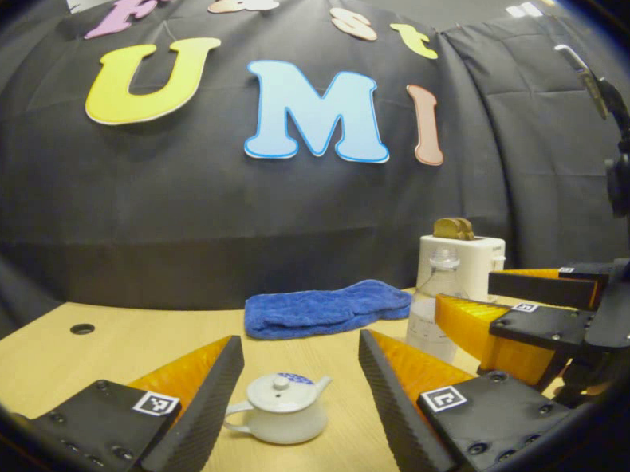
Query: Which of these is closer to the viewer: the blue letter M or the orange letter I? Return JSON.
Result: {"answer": "blue letter M"}
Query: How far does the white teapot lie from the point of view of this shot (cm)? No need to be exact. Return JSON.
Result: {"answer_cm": 16}
